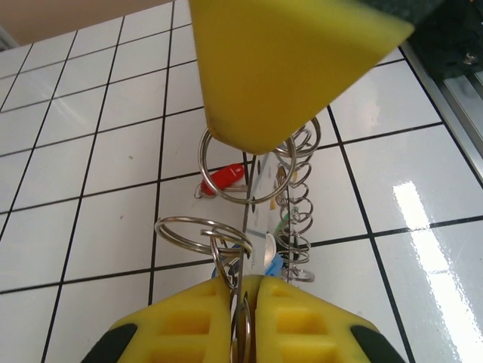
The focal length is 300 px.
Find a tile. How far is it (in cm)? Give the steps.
Position in the image: (416, 181)
Endpoints: (360, 191), (468, 168)
Apparent size = sqrt((468 - 360)^2 + (191 - 168)^2) = 110 px
Real size: about 9.5 cm
Depth = focal length * real size / apparent size = 300 * 9.5 / 110 = 25.9 cm
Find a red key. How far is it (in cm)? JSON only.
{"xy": [230, 174], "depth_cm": 31.2}
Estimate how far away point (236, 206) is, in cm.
29.6
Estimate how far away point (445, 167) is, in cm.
26.6
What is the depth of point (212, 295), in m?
0.08
